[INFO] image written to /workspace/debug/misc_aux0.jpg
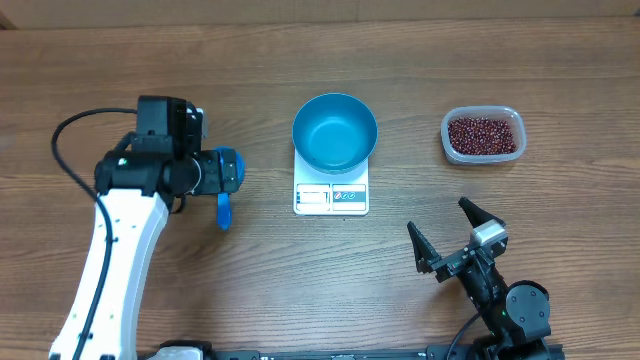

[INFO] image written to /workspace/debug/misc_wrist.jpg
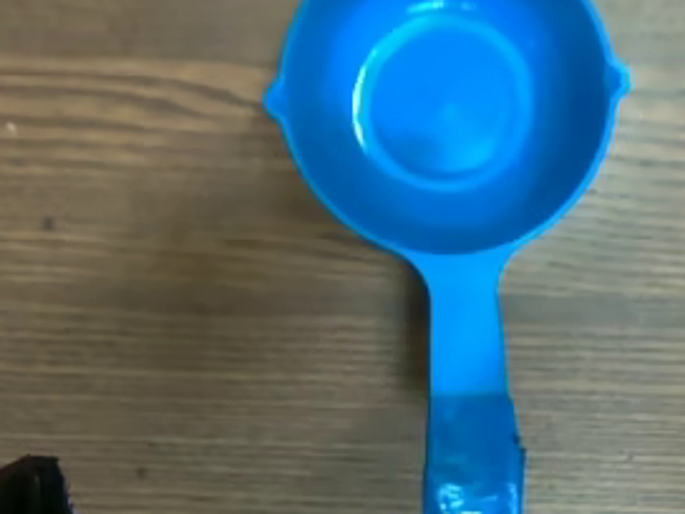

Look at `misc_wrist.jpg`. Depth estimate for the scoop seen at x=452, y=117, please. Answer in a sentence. The scoop seen at x=452, y=117 appears at a camera distance of 24.8 centimeters.
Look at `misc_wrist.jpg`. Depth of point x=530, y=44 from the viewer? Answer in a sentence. Relative to the camera, point x=530, y=44 sits at a depth of 23.5 centimeters.
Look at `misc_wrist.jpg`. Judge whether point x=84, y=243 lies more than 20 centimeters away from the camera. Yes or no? Yes
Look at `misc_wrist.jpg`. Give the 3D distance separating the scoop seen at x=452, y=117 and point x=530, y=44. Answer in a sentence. The actual distance between the scoop seen at x=452, y=117 and point x=530, y=44 is close to 3.2 centimeters.
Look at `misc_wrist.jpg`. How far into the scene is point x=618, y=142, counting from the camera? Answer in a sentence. From where the picture was taken, point x=618, y=142 is about 24.9 centimeters away.
